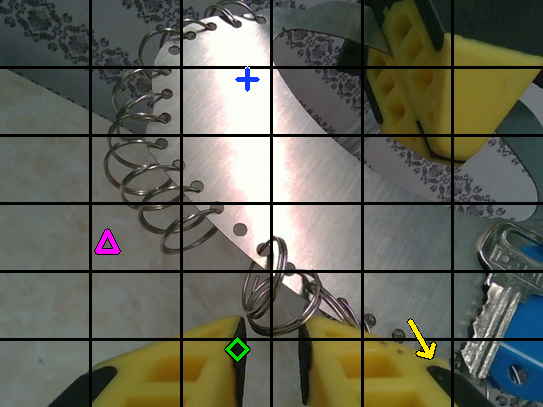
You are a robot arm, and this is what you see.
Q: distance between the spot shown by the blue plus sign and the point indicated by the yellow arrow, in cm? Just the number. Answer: 9.9
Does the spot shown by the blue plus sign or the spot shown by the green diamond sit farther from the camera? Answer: spot shown by the blue plus sign
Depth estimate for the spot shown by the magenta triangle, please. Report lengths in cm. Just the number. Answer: 41.5
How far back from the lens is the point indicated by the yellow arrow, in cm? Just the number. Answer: 6.6
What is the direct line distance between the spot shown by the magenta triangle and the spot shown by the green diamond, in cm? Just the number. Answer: 39.0
